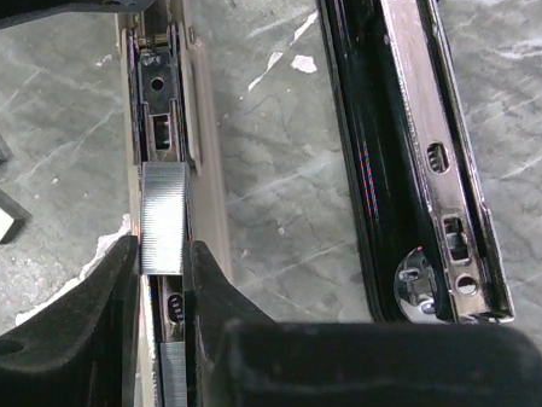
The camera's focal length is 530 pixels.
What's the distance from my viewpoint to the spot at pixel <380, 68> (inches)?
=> Around 6.8 inches.
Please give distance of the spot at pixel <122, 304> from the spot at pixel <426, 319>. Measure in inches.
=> Around 4.4 inches.
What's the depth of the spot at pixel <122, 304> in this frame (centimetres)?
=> Around 9.6 centimetres.
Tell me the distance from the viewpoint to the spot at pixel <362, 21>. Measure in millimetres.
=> Around 171 millimetres.
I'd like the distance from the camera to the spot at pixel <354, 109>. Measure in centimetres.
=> Around 18.0 centimetres.
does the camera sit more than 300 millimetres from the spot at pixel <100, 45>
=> Nope.
